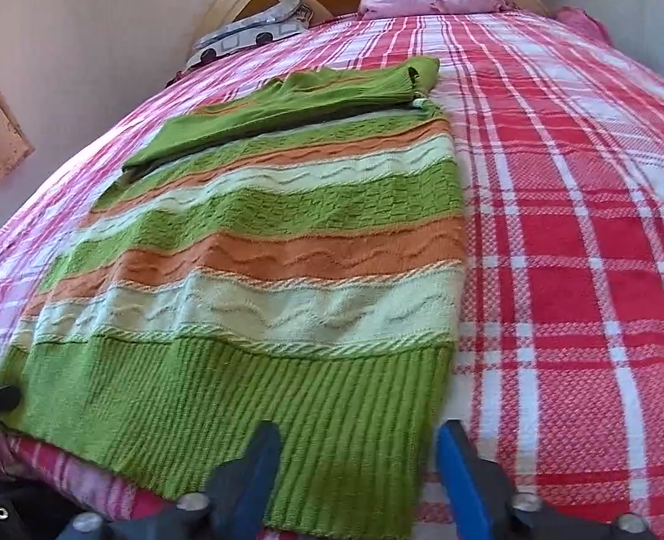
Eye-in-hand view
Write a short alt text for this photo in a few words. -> Striped green knitwear on a checked bed
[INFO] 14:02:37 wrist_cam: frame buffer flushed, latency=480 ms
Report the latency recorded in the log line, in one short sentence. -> The recorded latency is 480 ms.
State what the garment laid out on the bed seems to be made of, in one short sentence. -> It seems to be made of knitted yarn.
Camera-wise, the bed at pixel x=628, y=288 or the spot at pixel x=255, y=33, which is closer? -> The bed.
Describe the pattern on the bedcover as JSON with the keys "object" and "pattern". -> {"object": "bedcover", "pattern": "plaid"}
